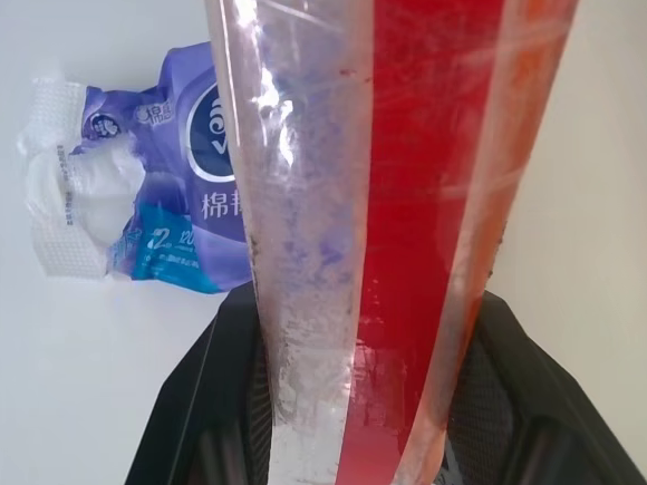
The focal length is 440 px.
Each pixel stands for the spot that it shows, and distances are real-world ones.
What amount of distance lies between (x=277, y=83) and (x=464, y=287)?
39 mm

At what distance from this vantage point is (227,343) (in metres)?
0.069

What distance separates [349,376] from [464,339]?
20mm

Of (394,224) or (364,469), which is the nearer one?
(394,224)

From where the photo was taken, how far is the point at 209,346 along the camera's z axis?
0.226 ft

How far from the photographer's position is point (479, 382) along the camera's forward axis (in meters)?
0.068

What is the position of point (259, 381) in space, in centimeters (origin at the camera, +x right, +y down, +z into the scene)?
(-1.0, 2.2, 6.9)

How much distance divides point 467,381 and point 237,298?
0.140 feet

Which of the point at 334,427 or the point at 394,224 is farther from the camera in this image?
the point at 334,427

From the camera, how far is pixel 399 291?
0.063m

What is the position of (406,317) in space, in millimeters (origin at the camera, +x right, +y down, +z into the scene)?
(12, 11, 66)

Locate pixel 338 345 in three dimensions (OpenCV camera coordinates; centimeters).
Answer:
(0.2, 1.6, 6.9)

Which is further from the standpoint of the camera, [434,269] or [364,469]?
[364,469]

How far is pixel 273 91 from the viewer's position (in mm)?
58

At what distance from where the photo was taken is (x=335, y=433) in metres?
0.082

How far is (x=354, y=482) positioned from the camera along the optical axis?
0.093 m

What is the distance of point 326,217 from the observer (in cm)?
6.0

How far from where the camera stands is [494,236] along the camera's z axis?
6.5cm
